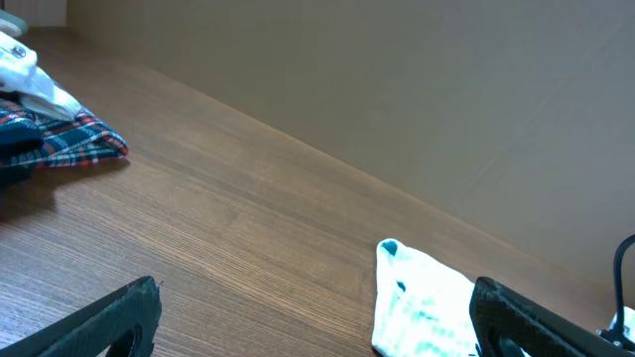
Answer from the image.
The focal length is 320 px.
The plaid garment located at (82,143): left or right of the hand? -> Relative to my fingers, the plaid garment located at (82,143) is on my left.
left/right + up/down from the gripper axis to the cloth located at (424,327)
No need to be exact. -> The alignment correction needed for the cloth located at (424,327) in the gripper's frame is 12 cm right and 23 cm down.
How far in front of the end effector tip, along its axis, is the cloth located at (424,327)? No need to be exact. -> To be level with the cloth located at (424,327), the gripper must still advance 18 cm.
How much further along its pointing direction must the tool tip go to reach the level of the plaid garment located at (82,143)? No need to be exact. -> The approach depth from the fingertips to the plaid garment located at (82,143) is about 23 cm.
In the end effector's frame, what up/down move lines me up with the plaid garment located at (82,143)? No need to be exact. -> The up/down offset of the plaid garment located at (82,143) from the tool axis, in the gripper's own frame, is 4 cm down.
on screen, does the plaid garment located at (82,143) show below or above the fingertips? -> In the photo, the plaid garment located at (82,143) is above the fingertips.
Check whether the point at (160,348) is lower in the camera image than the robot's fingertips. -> Yes.
